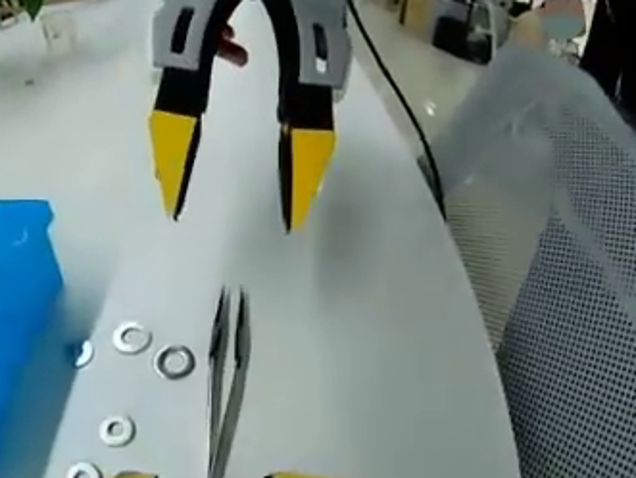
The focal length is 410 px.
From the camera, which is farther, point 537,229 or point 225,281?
point 537,229

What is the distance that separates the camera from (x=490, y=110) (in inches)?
12.68

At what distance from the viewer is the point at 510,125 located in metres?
0.312

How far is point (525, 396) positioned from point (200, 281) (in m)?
0.227

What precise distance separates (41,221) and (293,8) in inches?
6.33

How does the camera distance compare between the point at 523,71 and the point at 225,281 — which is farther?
the point at 523,71

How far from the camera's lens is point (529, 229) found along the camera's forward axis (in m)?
0.290

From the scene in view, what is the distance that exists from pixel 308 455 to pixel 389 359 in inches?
2.68

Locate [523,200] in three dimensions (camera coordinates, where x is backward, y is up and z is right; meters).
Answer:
(-0.299, 0.035, 0.169)

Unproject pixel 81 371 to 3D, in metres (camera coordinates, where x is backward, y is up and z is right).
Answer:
(-0.160, -0.062, -0.110)

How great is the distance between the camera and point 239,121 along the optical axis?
0.382 meters

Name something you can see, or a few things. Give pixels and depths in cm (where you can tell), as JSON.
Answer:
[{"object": "mesh chair", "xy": [635, 409]}, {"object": "washers", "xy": [135, 338], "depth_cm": 18.2}, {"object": "tweezers", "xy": [225, 388], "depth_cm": 17.4}]

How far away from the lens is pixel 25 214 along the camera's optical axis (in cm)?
16.9

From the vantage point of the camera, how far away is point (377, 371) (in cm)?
19.6

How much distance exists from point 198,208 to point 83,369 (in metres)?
0.139

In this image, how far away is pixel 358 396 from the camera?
7.21 inches

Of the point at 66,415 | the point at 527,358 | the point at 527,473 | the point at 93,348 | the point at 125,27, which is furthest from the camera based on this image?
the point at 125,27

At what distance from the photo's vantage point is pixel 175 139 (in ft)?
0.540
